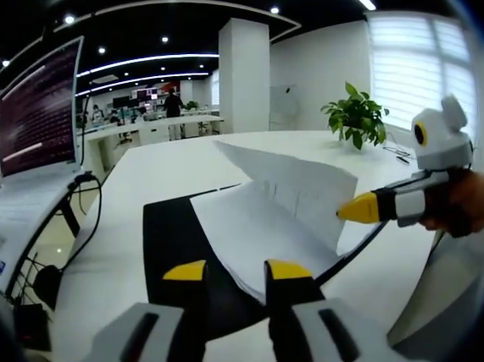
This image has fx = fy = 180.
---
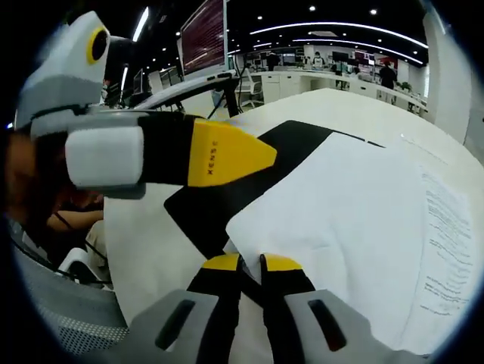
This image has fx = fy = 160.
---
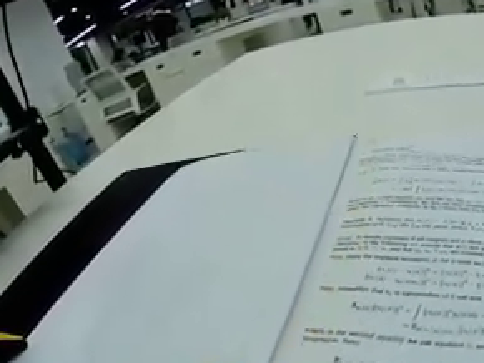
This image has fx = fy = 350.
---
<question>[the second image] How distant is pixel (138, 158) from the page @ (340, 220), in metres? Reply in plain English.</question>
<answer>Looks like 0.16 m.</answer>
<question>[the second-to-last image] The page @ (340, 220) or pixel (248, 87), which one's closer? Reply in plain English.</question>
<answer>The page @ (340, 220), I think.</answer>
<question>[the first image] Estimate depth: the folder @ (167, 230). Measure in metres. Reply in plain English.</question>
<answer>Looks like 0.29 m.</answer>
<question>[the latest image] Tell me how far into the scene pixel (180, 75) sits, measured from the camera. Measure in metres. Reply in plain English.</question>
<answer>Depth: 2.64 m.</answer>
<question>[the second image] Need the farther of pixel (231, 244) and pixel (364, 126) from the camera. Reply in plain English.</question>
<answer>Pixel (364, 126) is more distant.</answer>
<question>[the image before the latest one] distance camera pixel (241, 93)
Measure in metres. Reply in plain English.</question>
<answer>I'd estimate 2.84 m.</answer>
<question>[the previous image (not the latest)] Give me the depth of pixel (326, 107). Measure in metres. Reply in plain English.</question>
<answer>It's about 0.42 m away.</answer>
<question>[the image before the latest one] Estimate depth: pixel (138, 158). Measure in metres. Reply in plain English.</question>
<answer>It's roughly 0.05 m from the lens.</answer>
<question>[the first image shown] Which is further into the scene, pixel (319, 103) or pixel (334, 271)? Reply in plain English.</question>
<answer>The farther one is pixel (319, 103).</answer>
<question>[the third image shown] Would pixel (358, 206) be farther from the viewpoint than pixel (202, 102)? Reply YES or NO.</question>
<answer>NO</answer>
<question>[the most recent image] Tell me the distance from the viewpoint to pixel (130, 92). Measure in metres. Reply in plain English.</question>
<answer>I'd say 3.00 m.</answer>
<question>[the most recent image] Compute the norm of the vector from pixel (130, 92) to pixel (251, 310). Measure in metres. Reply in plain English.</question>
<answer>Roughly 3.15 m.</answer>
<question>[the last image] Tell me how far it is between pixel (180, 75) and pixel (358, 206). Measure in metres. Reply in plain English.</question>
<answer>Looks like 2.65 m.</answer>
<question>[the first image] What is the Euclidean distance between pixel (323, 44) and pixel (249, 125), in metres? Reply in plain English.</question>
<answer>That's roughly 2.12 m.</answer>
